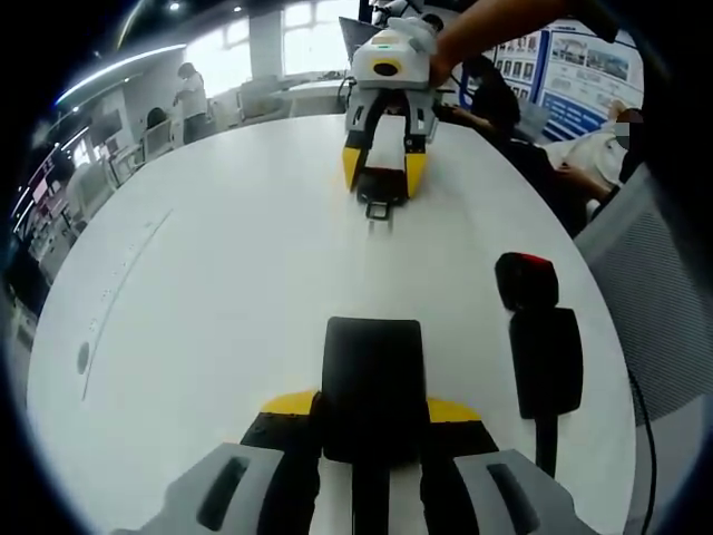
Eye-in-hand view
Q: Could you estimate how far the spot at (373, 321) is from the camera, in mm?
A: approximately 123 millimeters
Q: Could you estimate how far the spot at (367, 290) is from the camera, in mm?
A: approximately 172 millimeters
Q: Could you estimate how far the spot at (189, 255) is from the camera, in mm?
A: approximately 190 millimeters
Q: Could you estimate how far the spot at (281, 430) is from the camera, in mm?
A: approximately 71 millimeters
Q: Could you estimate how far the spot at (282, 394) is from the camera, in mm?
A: approximately 124 millimeters
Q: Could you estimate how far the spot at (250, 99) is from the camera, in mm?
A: approximately 2138 millimeters
